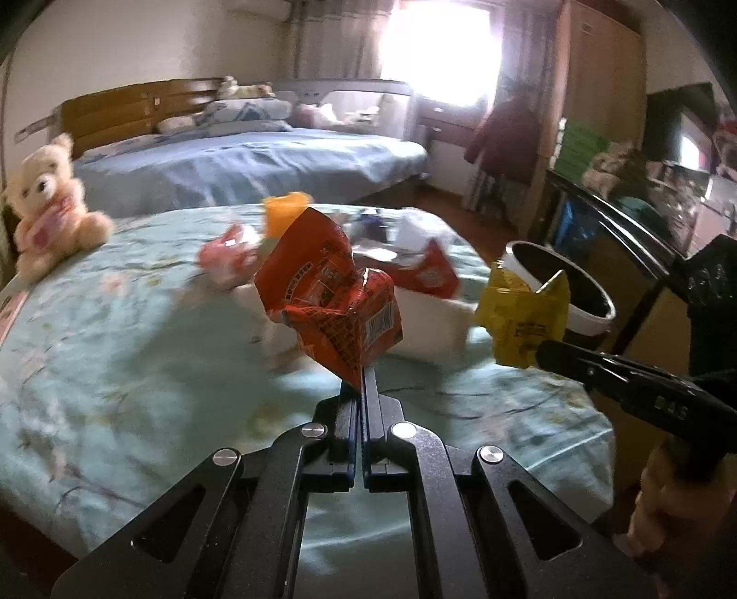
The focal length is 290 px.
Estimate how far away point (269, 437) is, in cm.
15.4
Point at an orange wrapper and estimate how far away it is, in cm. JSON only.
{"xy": [344, 313], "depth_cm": 10.6}
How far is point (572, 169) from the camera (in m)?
1.072
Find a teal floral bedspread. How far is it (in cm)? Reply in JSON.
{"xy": [131, 369], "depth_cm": 16.9}
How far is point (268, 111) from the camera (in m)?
1.483
